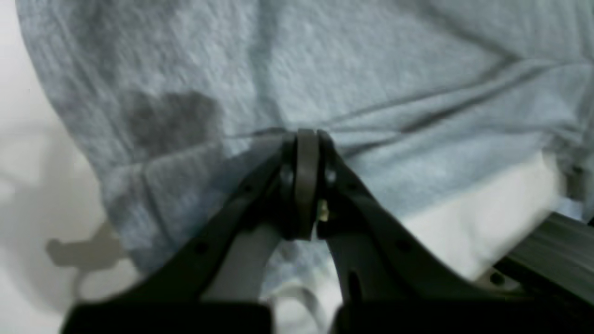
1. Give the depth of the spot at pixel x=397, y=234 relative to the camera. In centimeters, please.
6.7 centimeters
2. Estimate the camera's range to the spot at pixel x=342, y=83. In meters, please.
0.148 meters
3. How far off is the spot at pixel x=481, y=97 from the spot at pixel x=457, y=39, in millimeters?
45 millimeters
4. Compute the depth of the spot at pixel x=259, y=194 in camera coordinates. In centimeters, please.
8.7 centimeters
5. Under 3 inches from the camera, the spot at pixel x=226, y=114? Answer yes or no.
No
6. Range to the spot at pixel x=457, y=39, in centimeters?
17.0 centimeters
